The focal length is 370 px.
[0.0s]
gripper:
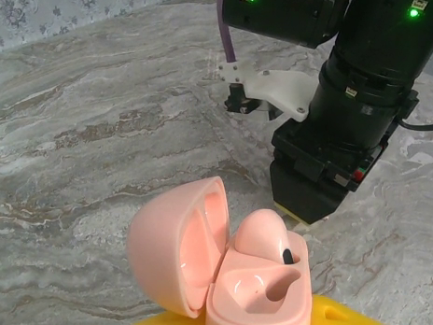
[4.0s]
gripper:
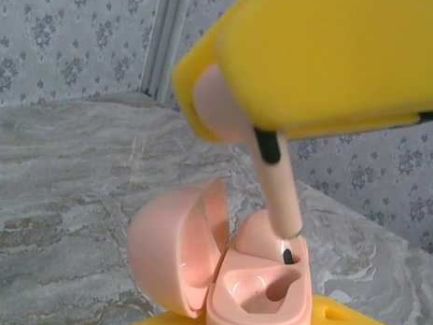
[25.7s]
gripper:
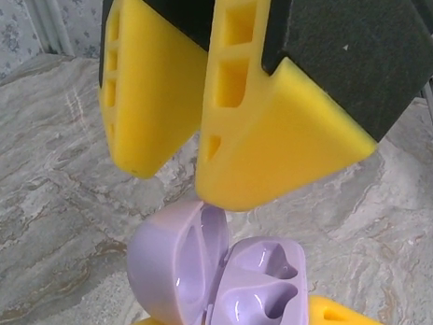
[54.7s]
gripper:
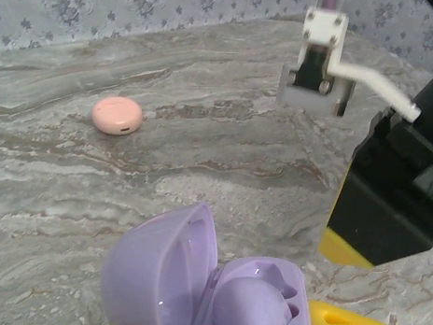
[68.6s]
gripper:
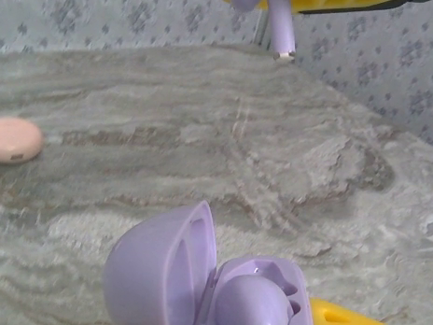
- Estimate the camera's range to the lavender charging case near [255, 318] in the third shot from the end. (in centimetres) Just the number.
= 7.0
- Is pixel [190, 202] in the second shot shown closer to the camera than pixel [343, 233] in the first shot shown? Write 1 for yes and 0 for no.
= 1
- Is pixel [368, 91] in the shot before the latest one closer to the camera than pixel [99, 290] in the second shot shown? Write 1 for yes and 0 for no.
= 0
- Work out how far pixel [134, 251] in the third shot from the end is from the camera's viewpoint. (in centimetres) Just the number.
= 6.7
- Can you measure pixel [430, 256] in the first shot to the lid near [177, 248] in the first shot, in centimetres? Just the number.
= 31.9
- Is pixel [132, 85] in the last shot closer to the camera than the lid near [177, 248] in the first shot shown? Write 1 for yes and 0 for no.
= 0
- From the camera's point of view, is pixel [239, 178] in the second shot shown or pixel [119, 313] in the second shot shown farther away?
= pixel [239, 178] in the second shot shown
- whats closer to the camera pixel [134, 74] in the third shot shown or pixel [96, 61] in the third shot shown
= pixel [134, 74] in the third shot shown
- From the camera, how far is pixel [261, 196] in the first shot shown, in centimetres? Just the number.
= 34.3
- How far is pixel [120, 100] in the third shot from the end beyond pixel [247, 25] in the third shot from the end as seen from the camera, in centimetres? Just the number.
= 4.7
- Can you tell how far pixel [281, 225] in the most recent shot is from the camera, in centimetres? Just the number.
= 32.9
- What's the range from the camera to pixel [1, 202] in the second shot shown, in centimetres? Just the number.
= 37.3
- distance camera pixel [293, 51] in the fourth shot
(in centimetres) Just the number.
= 59.9
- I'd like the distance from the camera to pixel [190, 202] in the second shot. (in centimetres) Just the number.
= 6.9
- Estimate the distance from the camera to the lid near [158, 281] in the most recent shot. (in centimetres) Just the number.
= 5.4
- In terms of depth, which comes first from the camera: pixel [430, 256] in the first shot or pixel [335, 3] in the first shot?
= pixel [335, 3] in the first shot
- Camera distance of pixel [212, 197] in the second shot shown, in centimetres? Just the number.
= 7.8
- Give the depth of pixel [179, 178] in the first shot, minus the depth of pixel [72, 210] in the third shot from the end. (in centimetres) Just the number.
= -6.3
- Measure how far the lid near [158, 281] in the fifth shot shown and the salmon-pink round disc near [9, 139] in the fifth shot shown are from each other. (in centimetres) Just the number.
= 30.5
